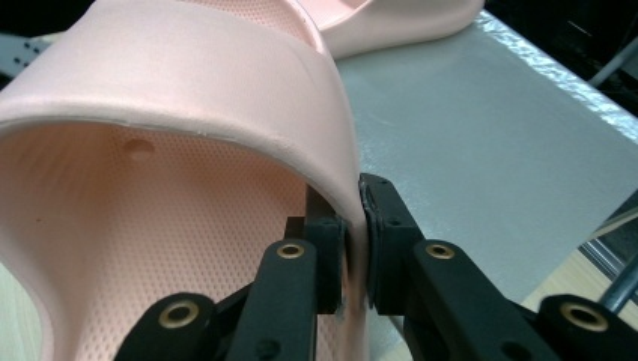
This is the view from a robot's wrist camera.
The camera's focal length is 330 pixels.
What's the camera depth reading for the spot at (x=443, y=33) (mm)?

292 mm

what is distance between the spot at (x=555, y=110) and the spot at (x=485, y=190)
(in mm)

108 mm

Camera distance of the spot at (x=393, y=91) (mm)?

256 mm

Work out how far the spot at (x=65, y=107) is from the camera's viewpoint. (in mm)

63 mm

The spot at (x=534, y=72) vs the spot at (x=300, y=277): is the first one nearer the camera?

no

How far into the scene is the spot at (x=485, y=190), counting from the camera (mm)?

215 mm

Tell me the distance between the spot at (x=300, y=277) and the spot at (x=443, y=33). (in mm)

298 mm

